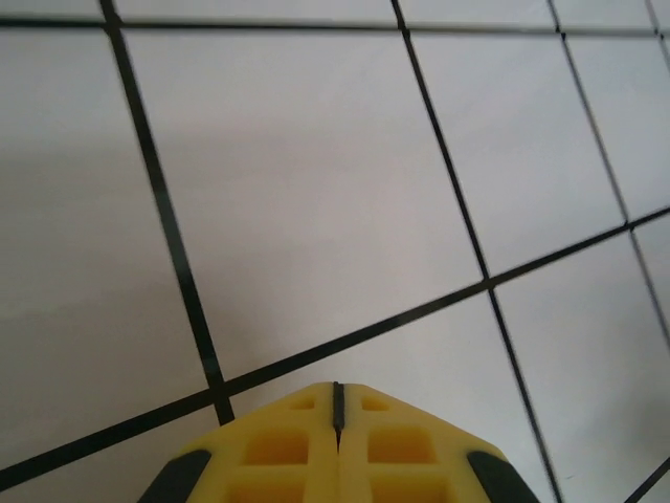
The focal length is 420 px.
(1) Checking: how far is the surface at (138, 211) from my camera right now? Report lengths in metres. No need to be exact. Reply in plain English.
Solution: The estimated depth of the surface at (138, 211) from the camera is 0.10 metres.
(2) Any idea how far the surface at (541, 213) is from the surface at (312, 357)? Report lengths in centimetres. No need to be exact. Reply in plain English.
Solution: The 3D distance between the surface at (541, 213) and the surface at (312, 357) comes to 12 centimetres.
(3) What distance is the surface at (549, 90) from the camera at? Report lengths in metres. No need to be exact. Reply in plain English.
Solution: In camera coordinates, the surface at (549, 90) has a depth of 0.19 metres.
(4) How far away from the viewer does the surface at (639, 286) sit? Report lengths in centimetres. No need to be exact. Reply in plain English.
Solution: The camera is separated from the surface at (639, 286) by 19 centimetres.
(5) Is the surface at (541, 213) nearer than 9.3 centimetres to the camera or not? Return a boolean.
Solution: False
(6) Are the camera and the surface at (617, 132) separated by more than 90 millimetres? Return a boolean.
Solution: True
